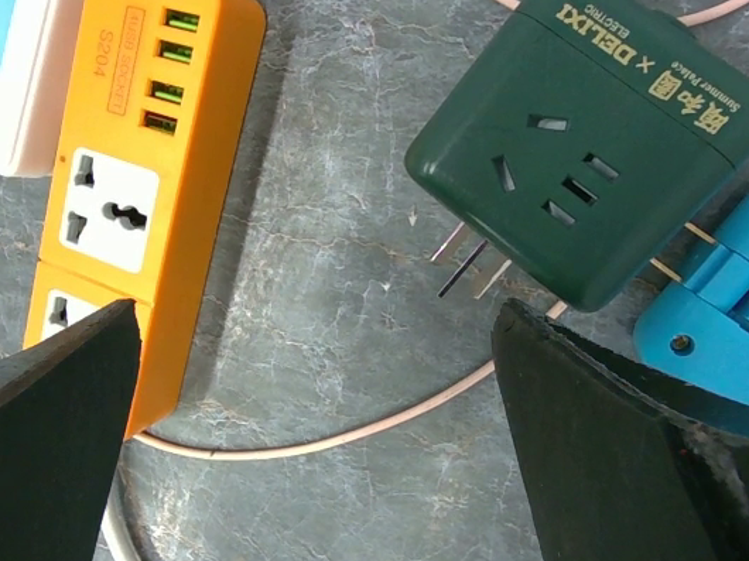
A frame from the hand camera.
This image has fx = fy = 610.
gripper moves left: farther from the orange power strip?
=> no
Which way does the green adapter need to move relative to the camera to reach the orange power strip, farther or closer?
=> farther
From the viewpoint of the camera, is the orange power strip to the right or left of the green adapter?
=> left
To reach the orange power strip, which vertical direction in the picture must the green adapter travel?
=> up
